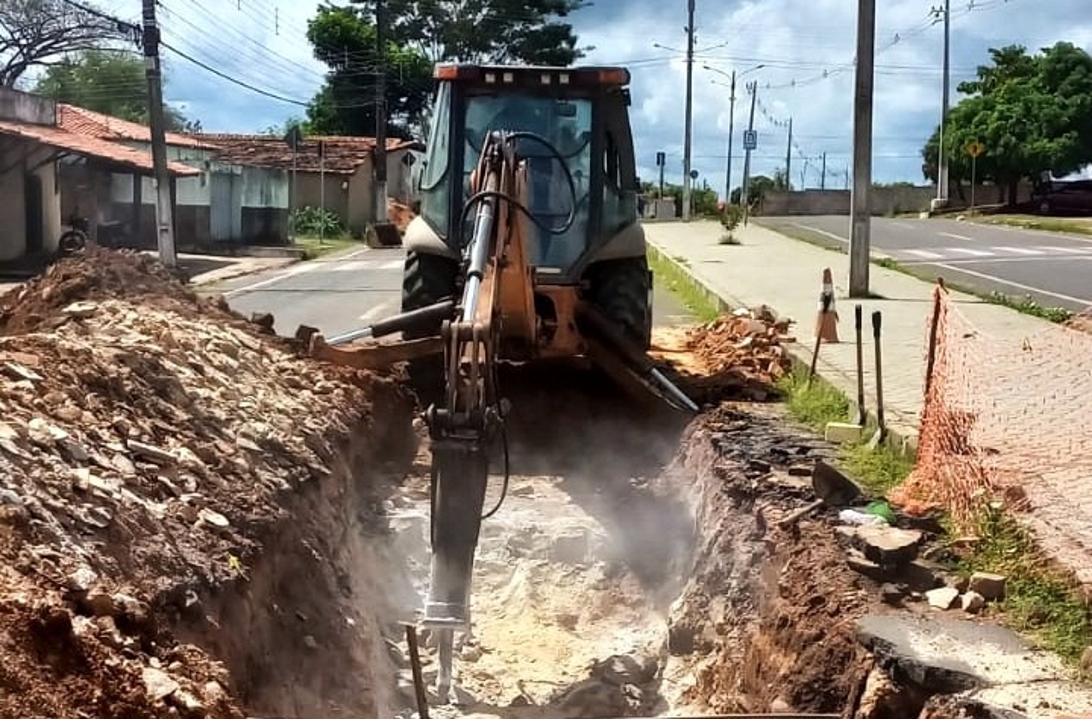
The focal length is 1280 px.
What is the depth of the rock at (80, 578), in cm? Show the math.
Opposite edges: (66, 577), (98, 577)
Physical span ≈ 10.9 cm
Span in the image = 98 - 66 = 32 px
Distance from the camera = focal length · physical span / span in the image = 1280 · 10.9 / 32 = 436.0 cm
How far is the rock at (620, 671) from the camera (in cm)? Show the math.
Opposite edges: (590, 667), (657, 671)
Physical span ≈ 36.0 cm
Span in the image = √((657 - 590)² + (671 - 667)²) = 67 px
Distance from the camera = focal length · physical span / span in the image = 1280 · 36.0 / 67 = 687.8 cm
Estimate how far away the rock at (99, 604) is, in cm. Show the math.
Opposite edges: (84, 603), (115, 603)
Physical span ≈ 10.5 cm
Span in the image = 115 - 84 = 31 px
Distance from the camera = focal length · physical span / span in the image = 1280 · 10.5 / 31 = 433.5 cm
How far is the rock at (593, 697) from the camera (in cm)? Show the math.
Opposite edges: (560, 704), (627, 704)
Physical span ≈ 33.9 cm
Span in the image = 627 - 560 = 67 px
Distance from the camera = focal length · physical span / span in the image = 1280 · 33.9 / 67 = 647.6 cm
